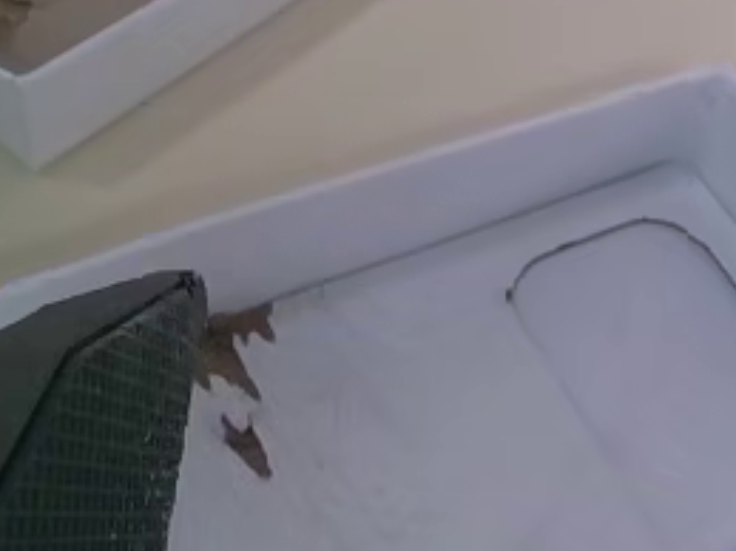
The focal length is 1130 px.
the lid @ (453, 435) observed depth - 185 mm.
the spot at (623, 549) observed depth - 174 mm.
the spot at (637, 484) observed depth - 181 mm.
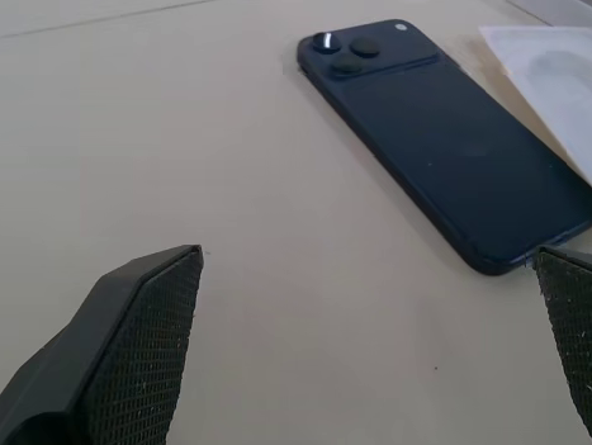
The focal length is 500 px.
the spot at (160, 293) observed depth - 79 mm.
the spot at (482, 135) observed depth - 226 mm.
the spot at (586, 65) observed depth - 279 mm.
